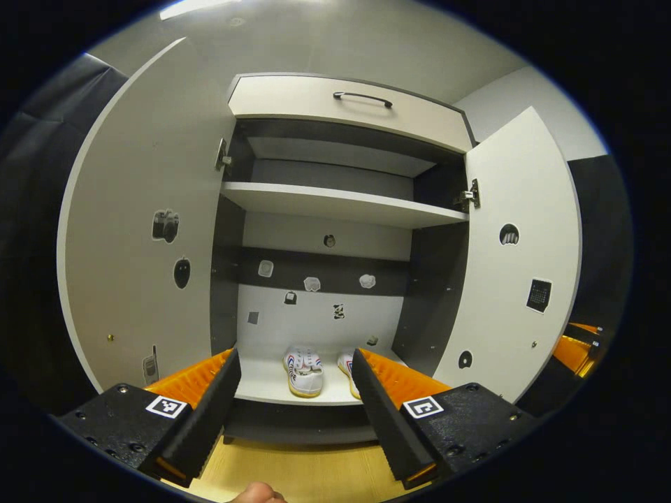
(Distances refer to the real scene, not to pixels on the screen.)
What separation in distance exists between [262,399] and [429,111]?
2.485ft

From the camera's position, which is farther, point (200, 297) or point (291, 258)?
point (291, 258)

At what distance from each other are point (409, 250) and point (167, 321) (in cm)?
62.3

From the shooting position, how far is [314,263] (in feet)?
2.006

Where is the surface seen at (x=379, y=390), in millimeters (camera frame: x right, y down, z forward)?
(26, 78, 90)

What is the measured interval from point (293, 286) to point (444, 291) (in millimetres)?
396

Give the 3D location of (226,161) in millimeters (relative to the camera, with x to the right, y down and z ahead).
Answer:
(-168, -168, 300)

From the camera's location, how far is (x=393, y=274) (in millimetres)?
639

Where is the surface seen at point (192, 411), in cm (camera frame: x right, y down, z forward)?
(-5.4, 7.6, 5.5)

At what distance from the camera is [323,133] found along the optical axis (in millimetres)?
394

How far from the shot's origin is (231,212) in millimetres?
449

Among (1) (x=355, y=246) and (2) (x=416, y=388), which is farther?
(1) (x=355, y=246)

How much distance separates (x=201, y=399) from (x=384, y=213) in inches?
18.18

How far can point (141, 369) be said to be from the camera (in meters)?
0.113

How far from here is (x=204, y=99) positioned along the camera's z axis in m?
0.178

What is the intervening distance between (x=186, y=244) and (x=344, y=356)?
494 millimetres

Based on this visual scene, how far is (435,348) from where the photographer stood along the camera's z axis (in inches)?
17.19

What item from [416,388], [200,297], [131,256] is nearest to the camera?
[416,388]

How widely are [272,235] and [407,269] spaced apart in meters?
0.405

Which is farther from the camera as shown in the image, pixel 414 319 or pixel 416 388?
pixel 414 319

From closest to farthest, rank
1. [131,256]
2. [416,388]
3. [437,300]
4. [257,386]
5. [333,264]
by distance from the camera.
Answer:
[416,388]
[131,256]
[257,386]
[437,300]
[333,264]

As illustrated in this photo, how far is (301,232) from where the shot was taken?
60.7 cm

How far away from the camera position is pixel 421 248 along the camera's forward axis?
1.937ft
